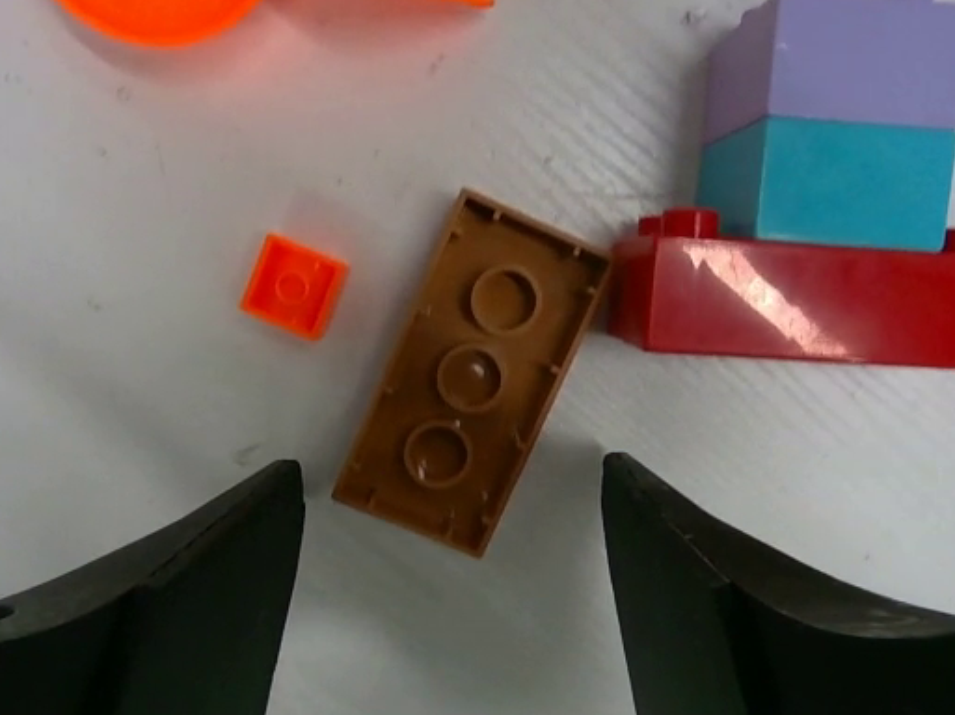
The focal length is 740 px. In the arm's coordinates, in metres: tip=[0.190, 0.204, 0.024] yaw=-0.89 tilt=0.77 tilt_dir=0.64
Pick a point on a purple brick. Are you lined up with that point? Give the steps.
Purple brick: pixel (881, 58)
Going straight down, the gripper lands at: (452, 471)
Offset right in the picture ≈ 0.068 m
Offset up in the picture ≈ 0.071 m
Picture right, in the arm's axes = (cos(yaw), sin(yaw)) = (cos(-0.89), sin(-0.89)) = (0.629, -0.777)
Picture up, in the arm's axes = (-sin(yaw), cos(yaw)) = (0.777, 0.629)
Move = offset right × picture right + offset up × picture up = 0.068 × (0.629, -0.777) + 0.071 × (0.777, 0.629) = (0.098, -0.008) m
New position = tip + move = (0.190, 0.204) + (0.098, -0.008) = (0.288, 0.196) m
Distance to move = √(0.098² + (-0.008)²) = 0.098 m
Lined up (within 0.02 m)? 0.098 ≥ 0.02, so no
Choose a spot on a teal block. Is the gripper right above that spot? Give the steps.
Teal block: pixel (782, 179)
Going straight down, the gripper lands at: (452, 471)
Offset right in the picture ≈ 0.053 m
Offset up in the picture ≈ 0.052 m
Picture right, in the arm's axes = (cos(yaw), sin(yaw)) = (cos(-0.89), sin(-0.89)) = (0.629, -0.777)
Picture up, in the arm's axes = (-sin(yaw), cos(yaw)) = (0.777, 0.629)
Move = offset right × picture right + offset up × picture up = 0.053 × (0.629, -0.777) + 0.052 × (0.777, 0.629) = (0.074, -0.008) m
New position = tip + move = (0.190, 0.204) + (0.074, -0.008) = (0.264, 0.196) m
Distance to move = √(0.074² + (-0.008)²) = 0.074 m
Lined up (within 0.02 m)? 0.074 ≥ 0.02, so no
